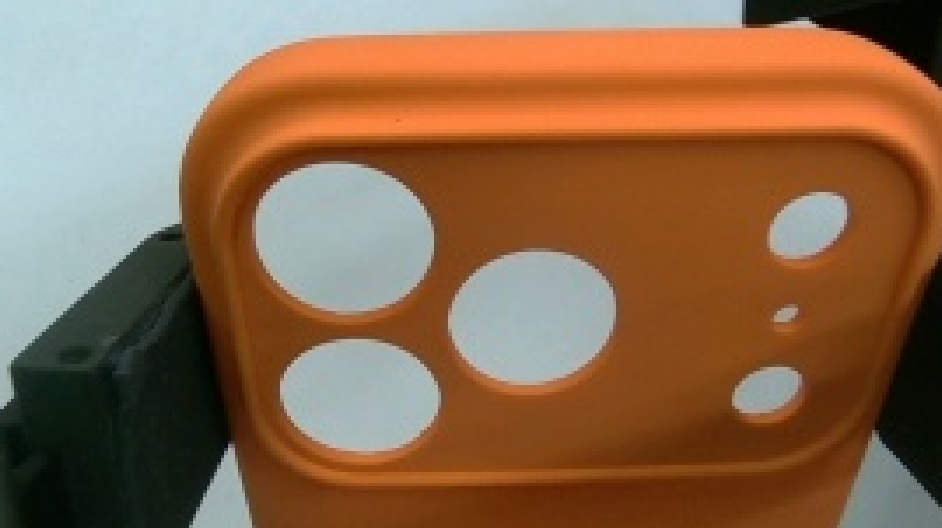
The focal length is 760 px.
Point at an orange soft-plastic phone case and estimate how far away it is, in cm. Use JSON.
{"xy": [597, 519], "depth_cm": 8.2}
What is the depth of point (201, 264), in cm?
7.2
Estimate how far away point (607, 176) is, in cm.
6.3
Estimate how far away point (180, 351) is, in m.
0.072
